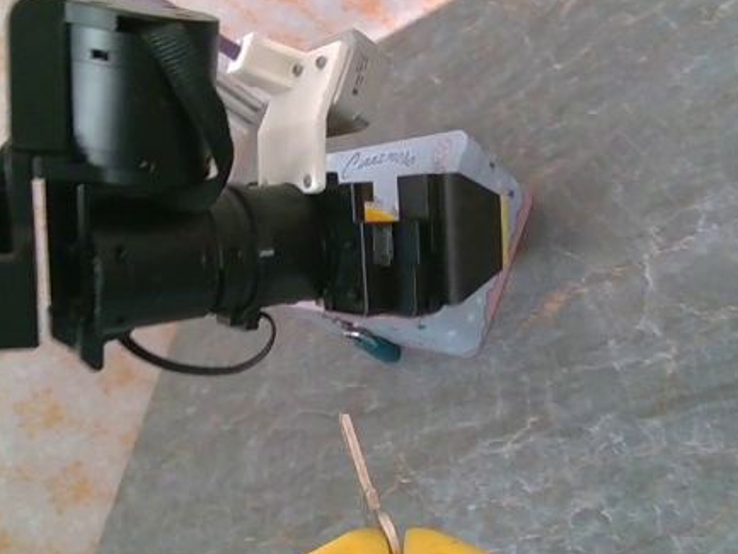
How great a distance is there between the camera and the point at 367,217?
0.29 meters

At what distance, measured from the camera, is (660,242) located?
36.4cm

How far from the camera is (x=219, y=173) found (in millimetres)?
265

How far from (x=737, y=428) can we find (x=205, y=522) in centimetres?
45.3

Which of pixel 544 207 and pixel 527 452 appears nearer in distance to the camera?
pixel 527 452

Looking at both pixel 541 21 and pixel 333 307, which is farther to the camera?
pixel 541 21

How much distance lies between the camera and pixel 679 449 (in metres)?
0.30

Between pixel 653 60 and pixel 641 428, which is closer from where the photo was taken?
pixel 641 428

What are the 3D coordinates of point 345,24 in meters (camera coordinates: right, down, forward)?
(-0.026, -0.287, 0.778)

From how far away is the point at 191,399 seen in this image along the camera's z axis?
705 mm

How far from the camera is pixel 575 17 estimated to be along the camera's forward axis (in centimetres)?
50.6

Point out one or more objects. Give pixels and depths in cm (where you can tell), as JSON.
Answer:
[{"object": "key", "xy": [365, 481]}, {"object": "tiny dark teal padlock", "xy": [380, 348], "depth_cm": 48.2}]

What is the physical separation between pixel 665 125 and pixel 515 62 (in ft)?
0.57

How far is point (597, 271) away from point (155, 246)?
25.1cm

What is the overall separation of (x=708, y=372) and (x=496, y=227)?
0.408 feet

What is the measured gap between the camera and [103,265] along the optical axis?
246mm

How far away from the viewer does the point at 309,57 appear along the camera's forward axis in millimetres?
322

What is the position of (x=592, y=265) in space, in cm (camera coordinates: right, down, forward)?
(13.3, -0.7, 39.2)
